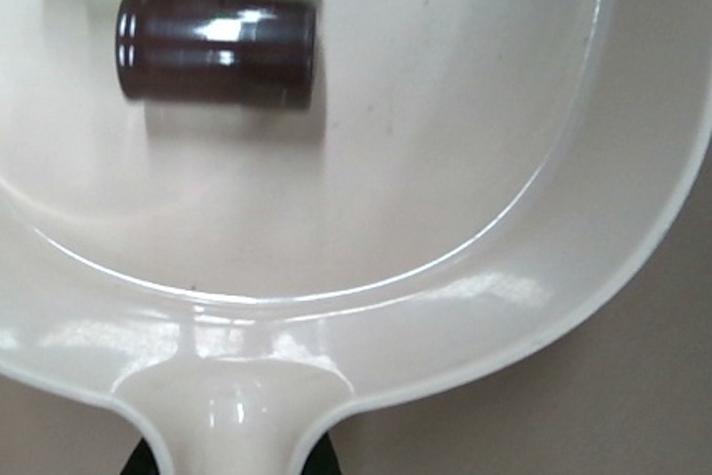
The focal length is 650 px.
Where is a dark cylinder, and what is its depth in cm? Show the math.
Location: (193, 48)
Opposite edges: (117, 43), (312, 55)
Apparent size = √((312 - 117)² + (55 - 43)²) = 195 px
Real size ≈ 5.8 cm
Depth = focal length · real size / apparent size = 650 · 5.8 / 195 = 19.3 cm
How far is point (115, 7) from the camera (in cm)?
21.6
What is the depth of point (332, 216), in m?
0.216
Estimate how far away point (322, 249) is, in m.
0.215
